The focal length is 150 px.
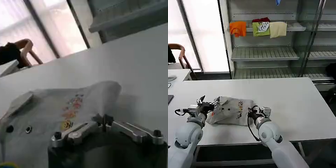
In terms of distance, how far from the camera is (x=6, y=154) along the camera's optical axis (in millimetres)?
266

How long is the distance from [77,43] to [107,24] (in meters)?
0.84

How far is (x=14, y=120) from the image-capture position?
332mm

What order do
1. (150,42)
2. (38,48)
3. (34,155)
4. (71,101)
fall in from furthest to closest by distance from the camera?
1. (38,48)
2. (150,42)
3. (71,101)
4. (34,155)

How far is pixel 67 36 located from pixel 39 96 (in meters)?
1.54

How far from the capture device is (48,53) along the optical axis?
2.04 metres

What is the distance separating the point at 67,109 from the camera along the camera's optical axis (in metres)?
0.29

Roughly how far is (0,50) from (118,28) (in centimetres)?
133.4

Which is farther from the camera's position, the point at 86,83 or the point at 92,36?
the point at 92,36

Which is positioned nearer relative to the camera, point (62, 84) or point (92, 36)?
point (62, 84)

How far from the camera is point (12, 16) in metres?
1.86

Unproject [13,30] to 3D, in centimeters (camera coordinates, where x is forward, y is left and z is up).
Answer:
(197.5, 87.1, 66.0)

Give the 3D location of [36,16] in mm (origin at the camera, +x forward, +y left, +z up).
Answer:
(1747, 521, 753)

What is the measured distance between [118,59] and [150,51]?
0.09m

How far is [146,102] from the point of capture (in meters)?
0.24

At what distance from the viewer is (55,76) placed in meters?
0.49

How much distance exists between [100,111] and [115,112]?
3.3cm

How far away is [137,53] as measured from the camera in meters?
0.39

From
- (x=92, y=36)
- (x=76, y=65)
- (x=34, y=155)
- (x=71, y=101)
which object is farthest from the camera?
(x=92, y=36)

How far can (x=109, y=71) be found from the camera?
1.213 ft

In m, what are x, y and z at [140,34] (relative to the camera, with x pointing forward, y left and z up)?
(0.465, -0.180, 0.155)

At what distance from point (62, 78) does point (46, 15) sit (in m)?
1.50

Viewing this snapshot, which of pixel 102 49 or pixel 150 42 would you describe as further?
pixel 102 49
